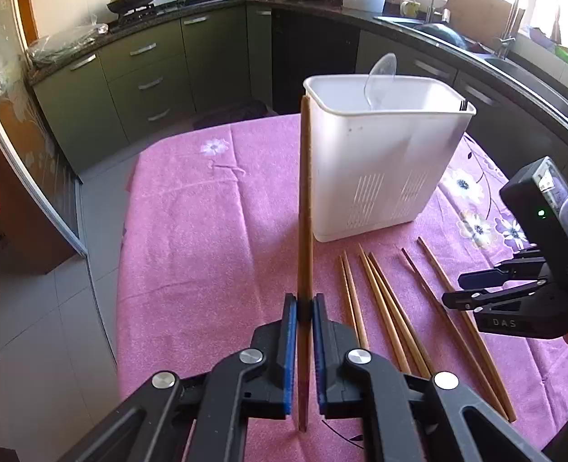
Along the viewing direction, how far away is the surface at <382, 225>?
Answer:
29.2 cm.
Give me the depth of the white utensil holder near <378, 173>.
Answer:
21.8 cm.
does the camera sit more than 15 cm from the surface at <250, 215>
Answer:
Yes.
